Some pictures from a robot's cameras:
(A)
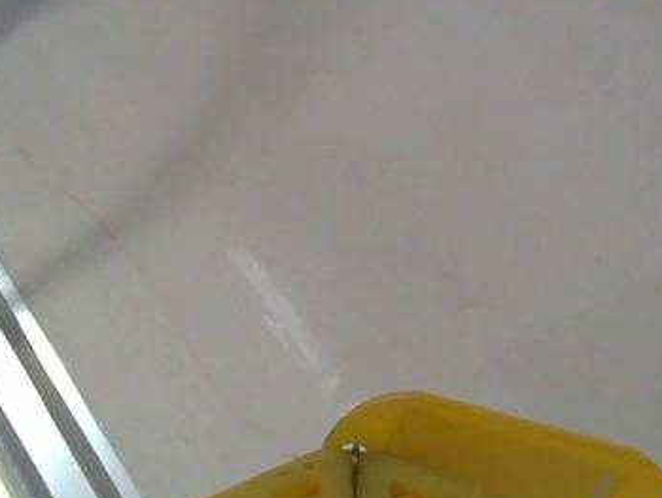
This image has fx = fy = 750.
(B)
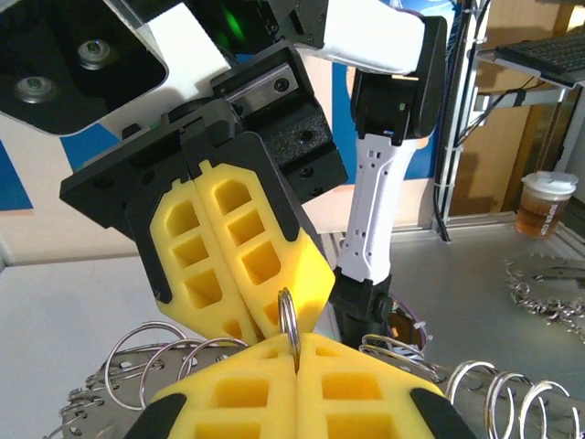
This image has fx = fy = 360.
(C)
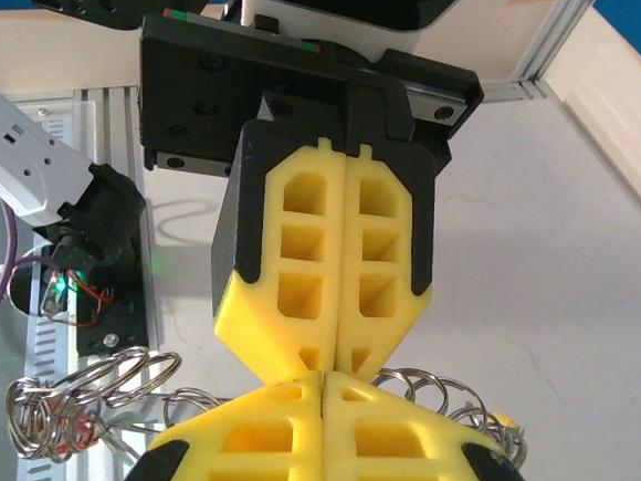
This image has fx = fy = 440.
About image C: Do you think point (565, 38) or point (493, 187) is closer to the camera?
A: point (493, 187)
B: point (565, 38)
A
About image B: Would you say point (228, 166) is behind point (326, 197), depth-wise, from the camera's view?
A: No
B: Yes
A
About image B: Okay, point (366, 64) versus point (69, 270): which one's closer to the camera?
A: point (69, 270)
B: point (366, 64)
B
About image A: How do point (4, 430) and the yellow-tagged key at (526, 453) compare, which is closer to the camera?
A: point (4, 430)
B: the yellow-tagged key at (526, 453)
B
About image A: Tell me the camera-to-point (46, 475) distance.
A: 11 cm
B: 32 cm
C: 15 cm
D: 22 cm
B
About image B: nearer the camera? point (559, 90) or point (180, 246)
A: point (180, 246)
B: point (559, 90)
A
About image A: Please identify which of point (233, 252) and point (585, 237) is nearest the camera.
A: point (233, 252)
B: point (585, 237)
B
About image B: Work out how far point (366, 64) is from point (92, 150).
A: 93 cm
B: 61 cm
B
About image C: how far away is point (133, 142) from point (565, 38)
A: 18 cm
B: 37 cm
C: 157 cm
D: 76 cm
D
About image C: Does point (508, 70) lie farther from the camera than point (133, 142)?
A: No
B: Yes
B
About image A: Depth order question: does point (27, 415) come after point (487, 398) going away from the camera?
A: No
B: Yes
B
